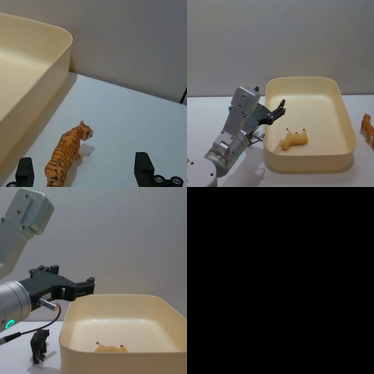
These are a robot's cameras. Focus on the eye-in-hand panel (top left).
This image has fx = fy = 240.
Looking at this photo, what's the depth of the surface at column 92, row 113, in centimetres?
38.4 centimetres

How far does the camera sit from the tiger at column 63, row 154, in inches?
10.0 inches

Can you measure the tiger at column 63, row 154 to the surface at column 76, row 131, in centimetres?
3.7 centimetres

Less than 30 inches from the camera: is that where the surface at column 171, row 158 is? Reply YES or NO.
YES

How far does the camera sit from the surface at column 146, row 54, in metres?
0.392 metres

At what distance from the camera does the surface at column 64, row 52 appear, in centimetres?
36.9 centimetres

